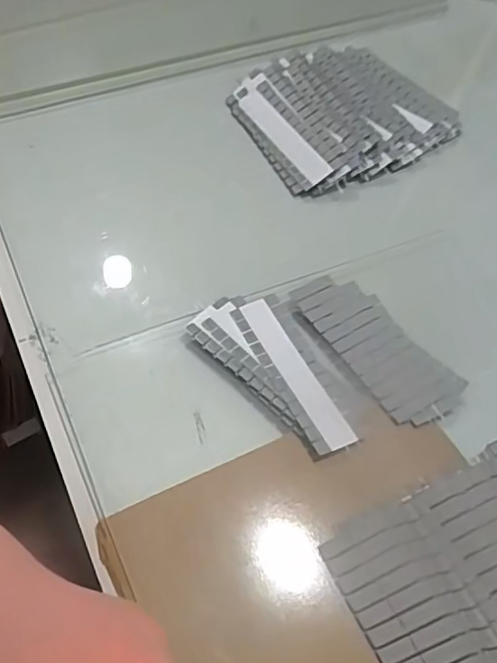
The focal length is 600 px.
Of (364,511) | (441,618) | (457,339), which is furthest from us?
(457,339)

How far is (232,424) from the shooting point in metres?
0.41

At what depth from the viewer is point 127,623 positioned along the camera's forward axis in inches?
10.36

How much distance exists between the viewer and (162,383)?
424 mm

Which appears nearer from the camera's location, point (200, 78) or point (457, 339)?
point (457, 339)

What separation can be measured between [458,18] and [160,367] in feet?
1.83

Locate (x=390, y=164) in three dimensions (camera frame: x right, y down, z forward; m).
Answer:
(0.120, -0.145, 0.575)

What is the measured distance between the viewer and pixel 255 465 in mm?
397

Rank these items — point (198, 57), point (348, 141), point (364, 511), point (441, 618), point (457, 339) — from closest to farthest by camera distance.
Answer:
point (441, 618)
point (364, 511)
point (457, 339)
point (348, 141)
point (198, 57)

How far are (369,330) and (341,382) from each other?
0.05 m

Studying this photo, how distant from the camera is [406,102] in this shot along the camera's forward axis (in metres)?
0.62

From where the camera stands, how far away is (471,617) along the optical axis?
13.53 inches

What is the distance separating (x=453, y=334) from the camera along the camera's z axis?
51.1cm

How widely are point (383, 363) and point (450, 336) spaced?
0.08 metres

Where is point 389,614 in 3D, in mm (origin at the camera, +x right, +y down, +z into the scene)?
(77, 163, 349)

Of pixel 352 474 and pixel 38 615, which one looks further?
pixel 352 474

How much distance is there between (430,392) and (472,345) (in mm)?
87

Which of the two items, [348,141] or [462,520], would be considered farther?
[348,141]

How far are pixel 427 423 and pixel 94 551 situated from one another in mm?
239

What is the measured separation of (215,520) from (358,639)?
0.10m

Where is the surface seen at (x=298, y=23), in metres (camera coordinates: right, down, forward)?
(0.046, -0.323, 0.682)

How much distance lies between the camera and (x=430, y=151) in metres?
0.60

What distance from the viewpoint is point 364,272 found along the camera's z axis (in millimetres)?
509
